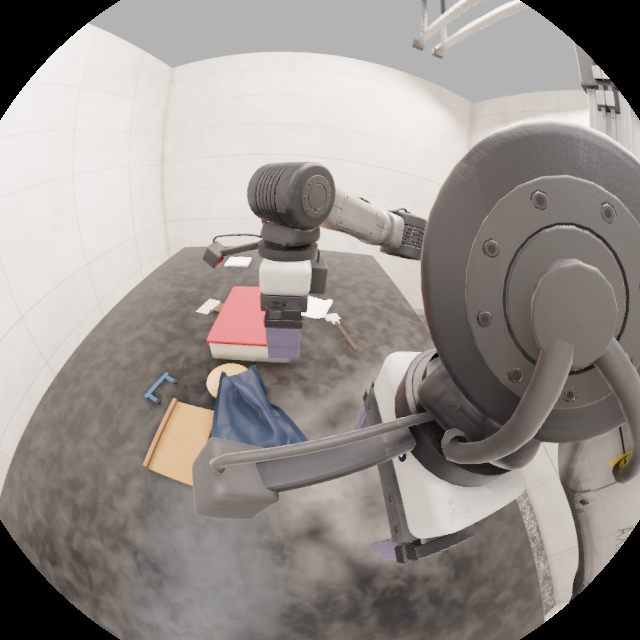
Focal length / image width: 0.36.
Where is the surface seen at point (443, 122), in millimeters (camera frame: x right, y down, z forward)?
(1189, -1901, 1364)

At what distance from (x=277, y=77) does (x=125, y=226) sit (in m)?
1.774

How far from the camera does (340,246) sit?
2120mm

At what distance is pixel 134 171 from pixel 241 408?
2030 millimetres

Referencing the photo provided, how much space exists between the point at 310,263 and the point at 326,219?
0.056 metres

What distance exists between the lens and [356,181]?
1.759 meters

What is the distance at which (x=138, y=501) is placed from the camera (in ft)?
0.709

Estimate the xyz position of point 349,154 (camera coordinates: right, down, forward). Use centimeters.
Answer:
(25.7, -144.4, 160.9)

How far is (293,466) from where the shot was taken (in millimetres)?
63

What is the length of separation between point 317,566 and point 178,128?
2.708m

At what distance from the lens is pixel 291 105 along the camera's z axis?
130.5 cm

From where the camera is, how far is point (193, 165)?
1514 mm

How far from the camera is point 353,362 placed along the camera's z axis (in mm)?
596

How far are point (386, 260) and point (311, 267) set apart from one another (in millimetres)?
2167

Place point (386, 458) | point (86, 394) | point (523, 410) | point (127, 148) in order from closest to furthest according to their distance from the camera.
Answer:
point (523, 410) → point (386, 458) → point (86, 394) → point (127, 148)

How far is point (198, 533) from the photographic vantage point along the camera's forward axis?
8.30 inches

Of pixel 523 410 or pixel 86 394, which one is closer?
pixel 523 410

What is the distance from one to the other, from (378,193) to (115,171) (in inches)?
87.28

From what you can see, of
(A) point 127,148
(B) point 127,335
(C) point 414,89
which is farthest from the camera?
(C) point 414,89

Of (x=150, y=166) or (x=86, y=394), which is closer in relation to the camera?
(x=86, y=394)

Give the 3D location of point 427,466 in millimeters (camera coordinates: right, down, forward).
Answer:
(37, 51, 62)

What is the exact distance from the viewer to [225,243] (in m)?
2.002

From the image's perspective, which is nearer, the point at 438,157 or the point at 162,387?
the point at 162,387
